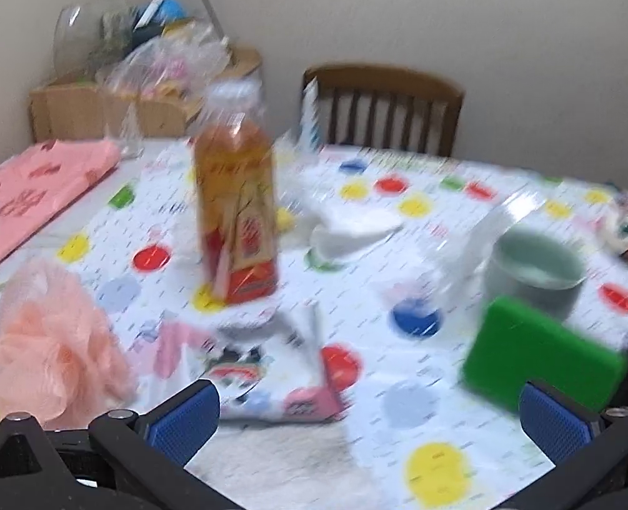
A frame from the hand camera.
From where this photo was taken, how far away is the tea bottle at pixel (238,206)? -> Around 365 millimeters.
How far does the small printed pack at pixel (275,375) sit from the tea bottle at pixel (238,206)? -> 135 millimeters
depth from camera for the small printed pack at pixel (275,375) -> Somewhere near 311 millimeters.
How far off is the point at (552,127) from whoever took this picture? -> 1263 millimeters or so.
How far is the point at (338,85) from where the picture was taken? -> It's roughly 1254 millimeters from the lens.
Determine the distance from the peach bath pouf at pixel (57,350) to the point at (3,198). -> About 462 millimeters apart.
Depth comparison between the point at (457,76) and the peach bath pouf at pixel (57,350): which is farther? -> The point at (457,76) is further away.
